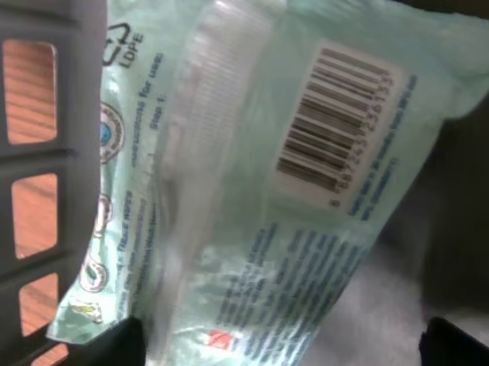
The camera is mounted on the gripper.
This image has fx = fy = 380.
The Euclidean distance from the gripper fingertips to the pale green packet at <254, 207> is 1.6 in.
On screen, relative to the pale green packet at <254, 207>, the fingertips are lower.
